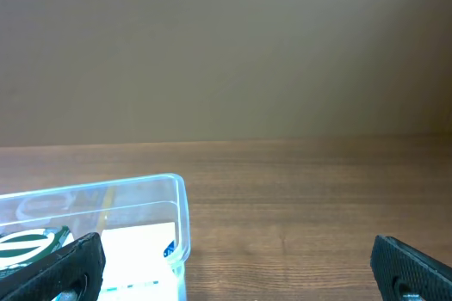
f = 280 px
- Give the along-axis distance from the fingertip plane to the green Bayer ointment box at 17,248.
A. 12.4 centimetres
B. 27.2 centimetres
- A
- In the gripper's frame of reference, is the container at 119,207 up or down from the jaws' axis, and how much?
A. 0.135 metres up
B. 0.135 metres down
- B
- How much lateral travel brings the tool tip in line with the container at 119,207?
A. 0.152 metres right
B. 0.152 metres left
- B
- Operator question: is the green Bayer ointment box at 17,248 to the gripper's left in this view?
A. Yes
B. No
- A
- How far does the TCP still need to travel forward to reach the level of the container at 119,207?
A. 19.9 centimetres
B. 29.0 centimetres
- A
